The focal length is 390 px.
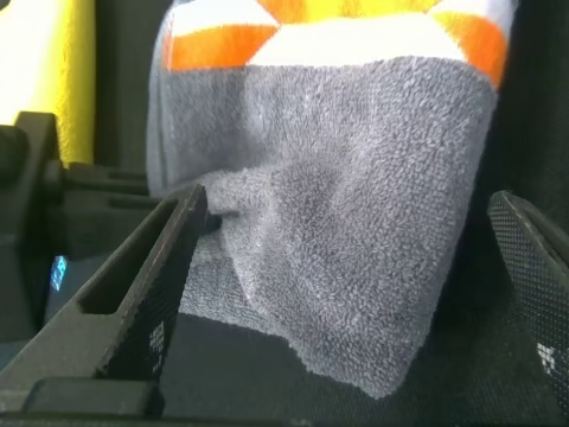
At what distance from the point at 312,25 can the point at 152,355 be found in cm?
12.7

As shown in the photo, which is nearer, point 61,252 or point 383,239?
point 383,239

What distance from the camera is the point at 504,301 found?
0.141 m

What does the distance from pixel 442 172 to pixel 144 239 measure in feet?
0.293

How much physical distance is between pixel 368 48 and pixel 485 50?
0.127ft

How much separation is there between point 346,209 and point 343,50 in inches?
2.32

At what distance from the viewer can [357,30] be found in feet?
0.455

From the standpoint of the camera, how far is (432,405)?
15.0 centimetres

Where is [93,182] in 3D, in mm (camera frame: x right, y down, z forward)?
(-90, -15, 189)

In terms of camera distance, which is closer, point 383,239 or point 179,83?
point 383,239

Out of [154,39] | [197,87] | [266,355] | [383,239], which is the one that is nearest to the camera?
[383,239]

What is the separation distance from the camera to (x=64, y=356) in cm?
6.8

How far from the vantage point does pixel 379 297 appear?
12.2cm

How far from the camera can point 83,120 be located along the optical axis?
26.2 centimetres

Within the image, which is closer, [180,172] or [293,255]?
[293,255]

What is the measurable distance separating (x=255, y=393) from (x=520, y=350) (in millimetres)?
126

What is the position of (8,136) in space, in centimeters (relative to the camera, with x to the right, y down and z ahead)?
(-11.2, -3.1, 16.5)

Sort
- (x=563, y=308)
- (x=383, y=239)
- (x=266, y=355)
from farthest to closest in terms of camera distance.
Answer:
(x=266, y=355) → (x=383, y=239) → (x=563, y=308)

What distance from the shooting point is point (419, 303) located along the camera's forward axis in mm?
121

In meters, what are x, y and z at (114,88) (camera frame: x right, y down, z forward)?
(-0.116, -0.085, 0.273)

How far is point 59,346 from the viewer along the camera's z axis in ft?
0.229

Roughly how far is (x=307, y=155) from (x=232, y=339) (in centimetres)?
11.4

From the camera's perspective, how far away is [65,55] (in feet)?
0.841
